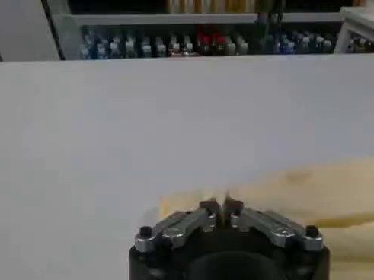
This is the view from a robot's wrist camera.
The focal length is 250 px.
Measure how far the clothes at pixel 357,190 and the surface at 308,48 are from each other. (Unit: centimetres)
133.0
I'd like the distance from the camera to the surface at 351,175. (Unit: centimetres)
26.8
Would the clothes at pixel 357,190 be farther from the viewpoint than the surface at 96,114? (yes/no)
no
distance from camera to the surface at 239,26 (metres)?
1.402
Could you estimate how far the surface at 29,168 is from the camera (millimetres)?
284
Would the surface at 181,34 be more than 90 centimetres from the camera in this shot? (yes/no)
yes
